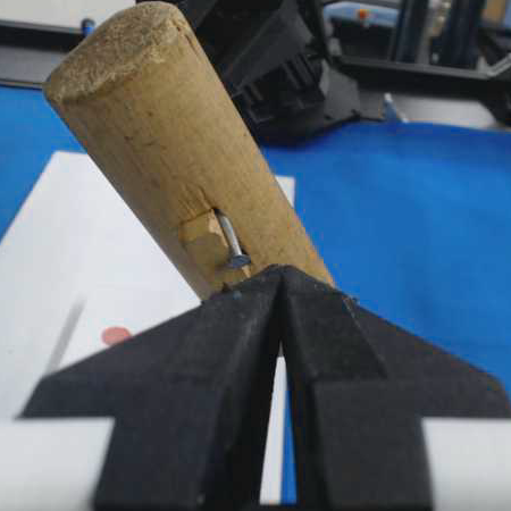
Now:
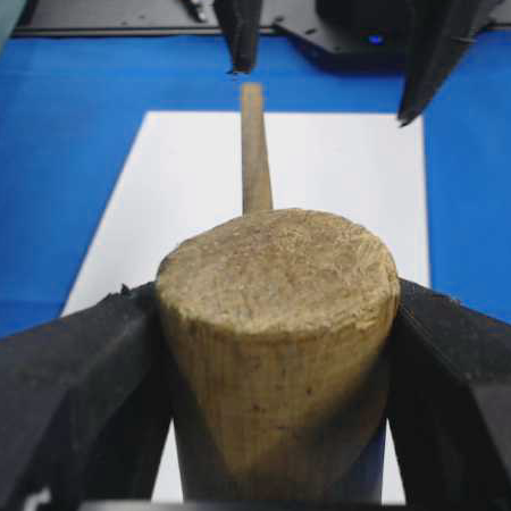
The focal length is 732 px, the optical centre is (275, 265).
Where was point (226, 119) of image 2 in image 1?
hidden
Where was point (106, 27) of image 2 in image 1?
[22, 80]
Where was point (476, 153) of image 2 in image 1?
[337, 213]
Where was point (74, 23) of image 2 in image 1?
out of view
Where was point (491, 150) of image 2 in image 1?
[349, 211]
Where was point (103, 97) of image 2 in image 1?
[15, 136]
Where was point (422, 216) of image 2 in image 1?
hidden
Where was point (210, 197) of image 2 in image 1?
[107, 224]
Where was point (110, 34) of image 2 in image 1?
[26, 86]
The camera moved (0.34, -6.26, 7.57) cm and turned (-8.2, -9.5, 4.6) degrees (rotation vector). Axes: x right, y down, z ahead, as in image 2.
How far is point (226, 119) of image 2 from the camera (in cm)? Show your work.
In image 1: hidden, so can't triangulate
Estimated depth ≈ 58.9 cm
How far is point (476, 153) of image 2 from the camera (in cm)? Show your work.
In image 1: (337, 213)
Lens distortion: small
Without the rotation = (337, 213) rotated by (8.2, 9.5, -4.6) degrees = (456, 93)
Shift in y = 93 − 153 = -60 px
Pixels from centre = 93 − 265 = -172 px
Depth = (focal length × move down − pixels from centre × move ahead) / shift = (732 × (-6.26) − (-172) × 7.57) / (-60) = (-4582.32 − (-1302.04)) / (-60) = -3280.28 / (-60) = 54.7 cm
